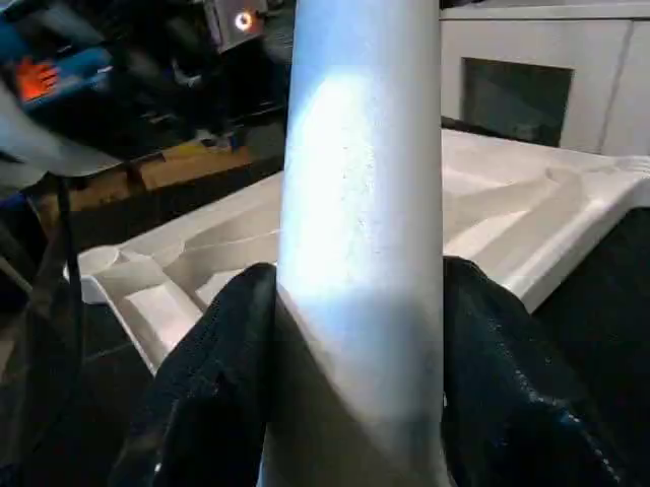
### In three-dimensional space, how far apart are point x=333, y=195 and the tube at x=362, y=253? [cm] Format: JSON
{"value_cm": 1.5}

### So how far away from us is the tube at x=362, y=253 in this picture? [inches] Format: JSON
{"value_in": 3.3}

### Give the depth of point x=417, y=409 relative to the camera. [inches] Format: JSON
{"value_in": 3.2}

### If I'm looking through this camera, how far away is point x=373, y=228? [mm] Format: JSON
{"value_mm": 85}

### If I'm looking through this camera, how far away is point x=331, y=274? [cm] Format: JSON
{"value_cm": 8.4}

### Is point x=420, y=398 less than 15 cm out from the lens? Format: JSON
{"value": true}

